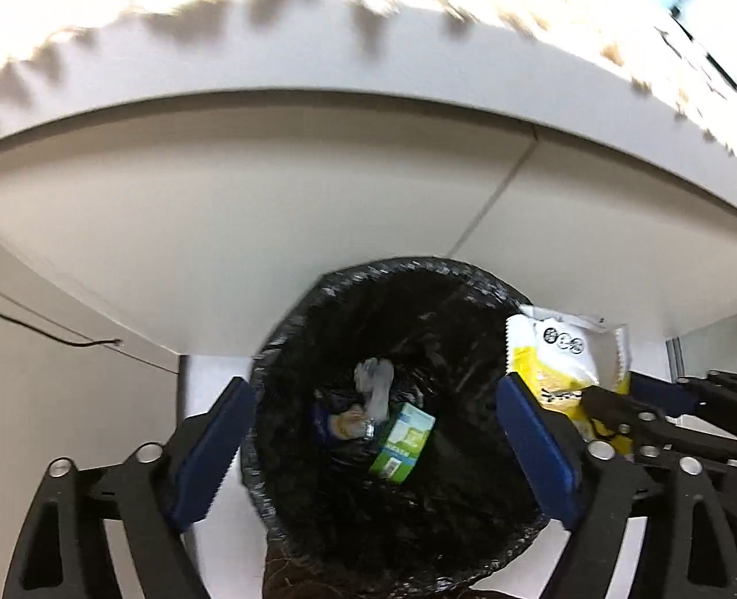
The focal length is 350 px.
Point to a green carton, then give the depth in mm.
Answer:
(403, 441), 430 mm

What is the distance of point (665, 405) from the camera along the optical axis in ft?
0.441

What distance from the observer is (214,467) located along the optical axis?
3.08 inches

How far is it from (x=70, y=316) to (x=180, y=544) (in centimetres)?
44.1

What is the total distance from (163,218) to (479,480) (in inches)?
14.88

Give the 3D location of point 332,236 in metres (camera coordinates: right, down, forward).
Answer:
(-0.025, -0.044, 0.241)

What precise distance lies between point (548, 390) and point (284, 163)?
0.186 m

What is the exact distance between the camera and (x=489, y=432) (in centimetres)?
36.1

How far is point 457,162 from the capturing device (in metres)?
0.171

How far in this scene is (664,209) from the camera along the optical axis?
0.623 feet

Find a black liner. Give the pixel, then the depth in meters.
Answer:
(285, 327), 0.243 meters

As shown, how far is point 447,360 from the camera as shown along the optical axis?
39.4cm

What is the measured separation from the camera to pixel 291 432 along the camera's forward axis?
0.308 meters

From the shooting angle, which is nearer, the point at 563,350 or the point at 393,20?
the point at 393,20

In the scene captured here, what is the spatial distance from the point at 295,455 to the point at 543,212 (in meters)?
0.290

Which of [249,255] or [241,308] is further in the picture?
[241,308]

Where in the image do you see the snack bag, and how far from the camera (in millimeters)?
[560,356], 181 millimeters

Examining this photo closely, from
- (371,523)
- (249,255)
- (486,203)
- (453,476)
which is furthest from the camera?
(453,476)

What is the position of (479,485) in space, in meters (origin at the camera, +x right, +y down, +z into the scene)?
(0.116, 0.197, 0.323)

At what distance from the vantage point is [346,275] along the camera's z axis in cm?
26.5
